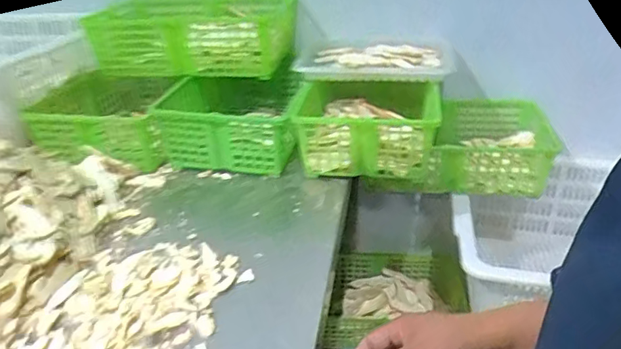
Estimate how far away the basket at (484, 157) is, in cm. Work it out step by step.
Opposite edges: (433, 148), (563, 148)
True size ≈ 24.3 cm
Size in the image = 563 − 433 = 130 px
Focal length ≈ 500 px
Distance = focal length × true size ÷ size in the image = 500 × 24.3 ÷ 130 = 93.5 cm
